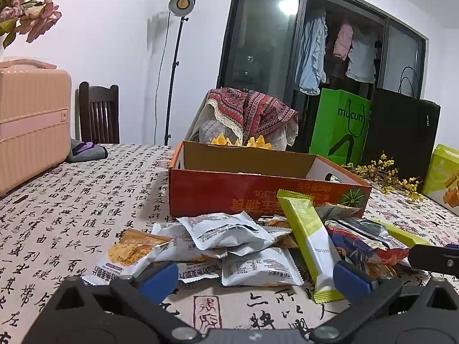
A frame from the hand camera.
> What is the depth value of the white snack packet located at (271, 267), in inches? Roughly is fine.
about 9 in
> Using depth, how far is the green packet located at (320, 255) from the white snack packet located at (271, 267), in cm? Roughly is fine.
about 6 cm
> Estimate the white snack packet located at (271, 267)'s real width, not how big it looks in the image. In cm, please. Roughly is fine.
about 4 cm
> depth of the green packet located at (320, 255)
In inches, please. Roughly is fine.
about 10 in
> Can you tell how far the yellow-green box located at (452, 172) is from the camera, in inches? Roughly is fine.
about 24 in
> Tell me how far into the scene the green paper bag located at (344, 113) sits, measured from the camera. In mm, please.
about 711 mm
